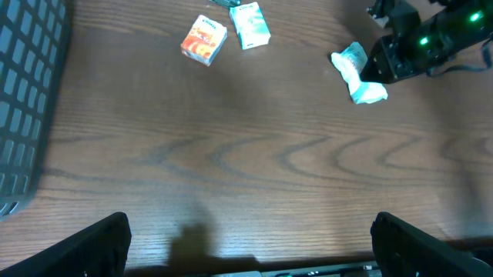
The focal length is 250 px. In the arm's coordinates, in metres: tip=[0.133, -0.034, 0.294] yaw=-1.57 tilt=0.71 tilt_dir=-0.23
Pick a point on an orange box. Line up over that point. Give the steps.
Orange box: at (202, 42)
Spot straight below the gripper: (208, 205)
Gap right in the image ≈ -0.023 m
Gap up in the image ≈ 0.262 m
Image right, in the arm's axes = (cos(yaw), sin(yaw)) = (cos(-1.57), sin(-1.57)) = (0.001, -1.000)
Image up, in the arm's axes = (-sin(yaw), cos(yaw)) = (1.000, 0.001)
Move = gap right × image right + gap up × image up = -0.023 × (0.001, -1.000) + 0.262 × (1.000, 0.001) = (0.262, 0.023) m
Goal = tip + move = (0.133, -0.034) + (0.262, 0.023) = (0.395, -0.011) m
Length of the move = √(0.262² + 0.023²) = 0.263 m
Lined up before the move (within 0.02 m)? 0.263 ≥ 0.02, so no
